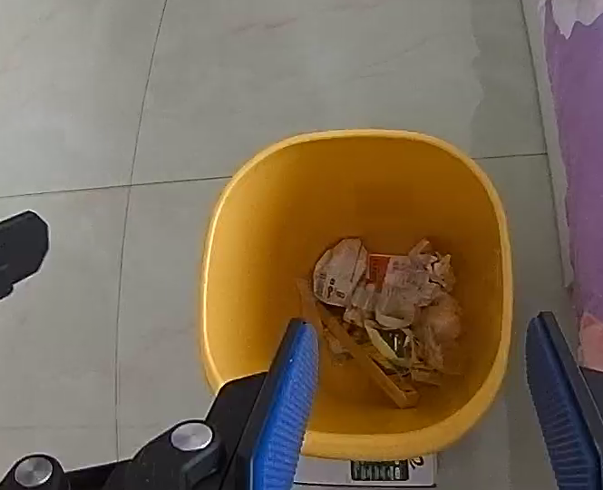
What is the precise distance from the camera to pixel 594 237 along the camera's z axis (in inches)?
11.89

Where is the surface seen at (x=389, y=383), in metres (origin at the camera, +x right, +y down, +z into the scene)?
(0.077, 0.128, 0.500)

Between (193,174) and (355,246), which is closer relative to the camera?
(355,246)

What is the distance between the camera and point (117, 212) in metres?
0.896

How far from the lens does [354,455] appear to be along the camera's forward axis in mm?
338

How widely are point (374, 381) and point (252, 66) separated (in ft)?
1.891

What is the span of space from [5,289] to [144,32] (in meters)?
0.978

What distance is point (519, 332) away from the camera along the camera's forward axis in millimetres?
673

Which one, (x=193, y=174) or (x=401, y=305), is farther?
(x=193, y=174)

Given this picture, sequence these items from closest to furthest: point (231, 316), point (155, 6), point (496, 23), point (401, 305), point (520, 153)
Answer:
point (231, 316) → point (401, 305) → point (520, 153) → point (496, 23) → point (155, 6)

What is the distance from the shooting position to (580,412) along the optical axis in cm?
8.1

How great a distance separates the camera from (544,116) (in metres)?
0.739

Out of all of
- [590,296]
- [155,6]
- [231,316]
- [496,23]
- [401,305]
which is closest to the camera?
[590,296]

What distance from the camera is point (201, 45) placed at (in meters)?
0.944

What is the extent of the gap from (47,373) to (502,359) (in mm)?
786

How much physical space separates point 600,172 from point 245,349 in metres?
0.294

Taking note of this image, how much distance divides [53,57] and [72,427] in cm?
72.1

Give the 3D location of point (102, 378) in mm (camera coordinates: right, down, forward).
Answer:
(-320, 211, 827)

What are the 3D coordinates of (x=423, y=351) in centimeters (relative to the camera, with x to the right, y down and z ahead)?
(11.5, 10.4, 52.3)

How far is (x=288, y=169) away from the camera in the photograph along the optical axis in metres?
0.433

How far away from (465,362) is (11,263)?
1.485ft

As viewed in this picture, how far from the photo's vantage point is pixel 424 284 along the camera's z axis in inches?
21.46
